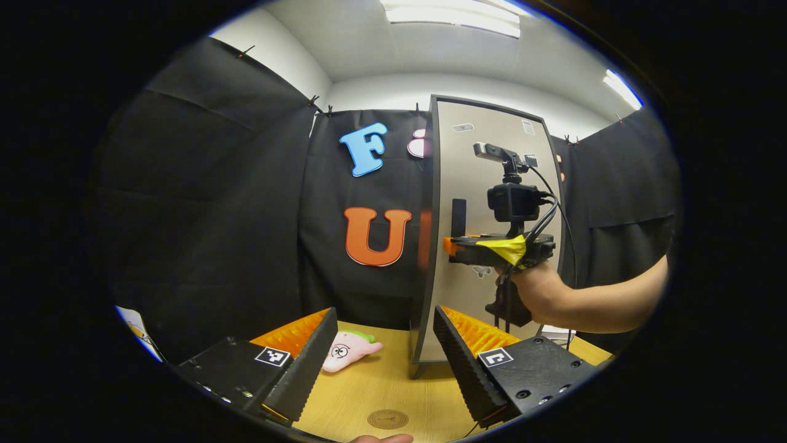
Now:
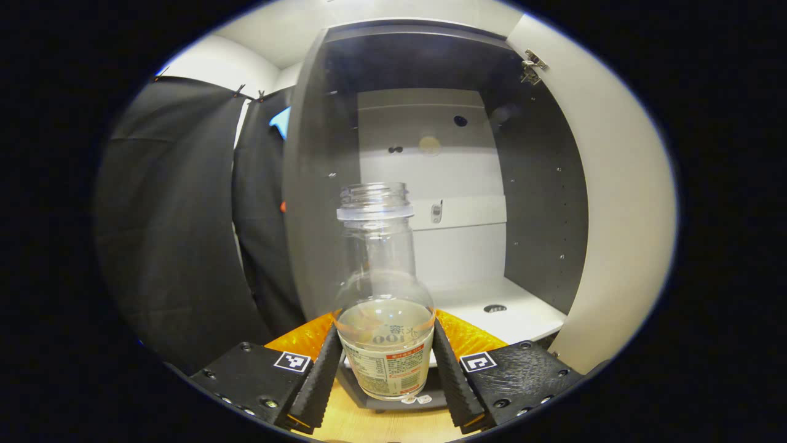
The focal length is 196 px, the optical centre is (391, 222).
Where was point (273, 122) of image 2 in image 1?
[343, 139]
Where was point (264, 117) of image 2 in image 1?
[333, 132]
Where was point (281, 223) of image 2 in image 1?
[343, 225]
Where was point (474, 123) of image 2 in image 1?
hidden
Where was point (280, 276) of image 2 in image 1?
[330, 267]
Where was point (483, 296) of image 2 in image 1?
hidden
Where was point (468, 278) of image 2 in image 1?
hidden
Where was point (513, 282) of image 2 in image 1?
hidden
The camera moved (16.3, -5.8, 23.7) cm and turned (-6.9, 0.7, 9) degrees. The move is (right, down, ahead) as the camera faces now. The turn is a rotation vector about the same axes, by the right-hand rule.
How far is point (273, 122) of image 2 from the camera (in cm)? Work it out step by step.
Match in image 1: (343, 139)
Lens distortion: too large to triangulate
Depth by eye ≈ 63.4 cm
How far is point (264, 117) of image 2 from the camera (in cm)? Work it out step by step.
Match in image 1: (333, 132)
Lens distortion: too large to triangulate
Depth by eye ≈ 63.6 cm
